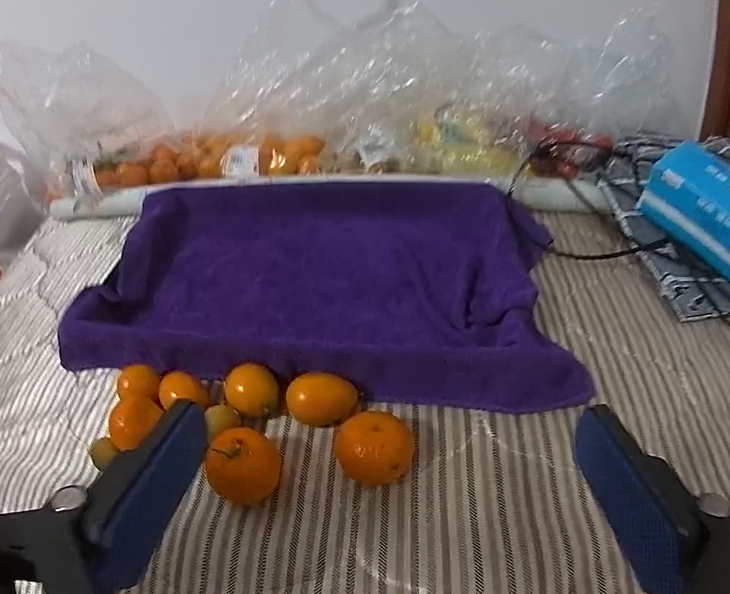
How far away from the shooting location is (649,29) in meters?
0.413

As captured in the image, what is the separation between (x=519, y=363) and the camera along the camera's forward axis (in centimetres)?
25.2

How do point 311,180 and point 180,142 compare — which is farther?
point 180,142

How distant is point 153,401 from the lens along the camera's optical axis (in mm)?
273

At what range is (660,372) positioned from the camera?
26.9cm

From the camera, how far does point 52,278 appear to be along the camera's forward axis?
422 millimetres

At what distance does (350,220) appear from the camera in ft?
1.397

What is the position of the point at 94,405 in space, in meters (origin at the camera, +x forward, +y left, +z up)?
(0.295, 0.206, -0.083)

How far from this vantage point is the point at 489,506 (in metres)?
0.223

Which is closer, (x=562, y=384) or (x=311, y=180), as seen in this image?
(x=562, y=384)

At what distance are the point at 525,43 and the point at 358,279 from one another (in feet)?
0.901

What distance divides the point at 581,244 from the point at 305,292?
0.825ft

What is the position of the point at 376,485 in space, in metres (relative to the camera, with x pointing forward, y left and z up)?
(0.231, -0.005, -0.101)

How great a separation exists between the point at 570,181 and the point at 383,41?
26.0 centimetres

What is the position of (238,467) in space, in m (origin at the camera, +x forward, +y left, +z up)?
(0.220, 0.066, -0.089)

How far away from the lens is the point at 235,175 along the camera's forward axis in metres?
0.504

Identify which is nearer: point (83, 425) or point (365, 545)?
point (365, 545)

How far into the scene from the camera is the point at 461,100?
1.413 ft

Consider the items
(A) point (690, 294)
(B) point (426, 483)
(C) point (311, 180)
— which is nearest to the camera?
(B) point (426, 483)

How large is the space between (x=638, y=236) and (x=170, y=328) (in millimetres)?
407

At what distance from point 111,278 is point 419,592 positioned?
335 millimetres

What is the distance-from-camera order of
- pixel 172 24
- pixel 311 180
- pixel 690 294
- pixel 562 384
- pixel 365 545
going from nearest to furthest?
pixel 365 545 → pixel 562 384 → pixel 690 294 → pixel 311 180 → pixel 172 24

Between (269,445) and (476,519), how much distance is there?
119 millimetres
